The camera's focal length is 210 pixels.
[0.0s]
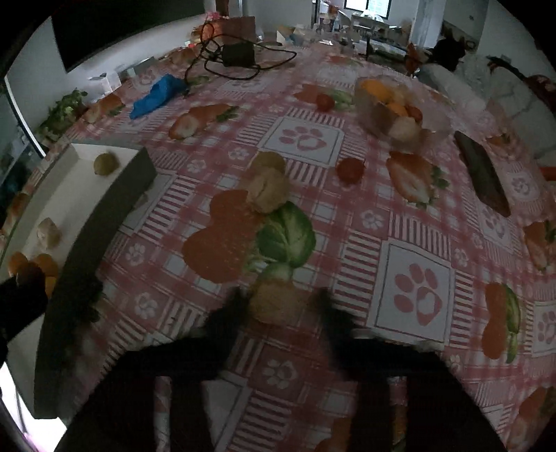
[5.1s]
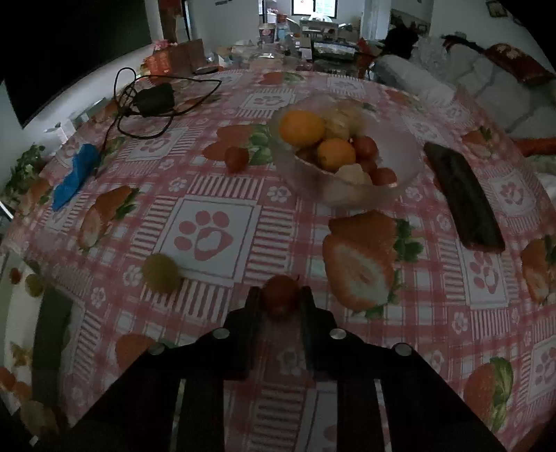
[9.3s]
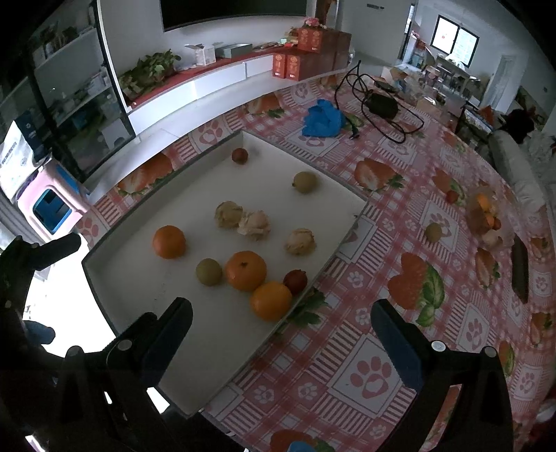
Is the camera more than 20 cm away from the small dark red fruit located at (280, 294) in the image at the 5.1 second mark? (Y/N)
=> N
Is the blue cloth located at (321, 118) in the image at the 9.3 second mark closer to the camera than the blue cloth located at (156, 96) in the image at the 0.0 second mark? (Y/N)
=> N
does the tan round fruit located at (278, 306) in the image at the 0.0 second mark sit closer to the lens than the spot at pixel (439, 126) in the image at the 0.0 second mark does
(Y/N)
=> Y
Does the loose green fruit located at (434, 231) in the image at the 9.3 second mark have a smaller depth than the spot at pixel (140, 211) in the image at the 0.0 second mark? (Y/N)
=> N
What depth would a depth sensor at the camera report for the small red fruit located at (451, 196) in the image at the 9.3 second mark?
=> 27.7 cm
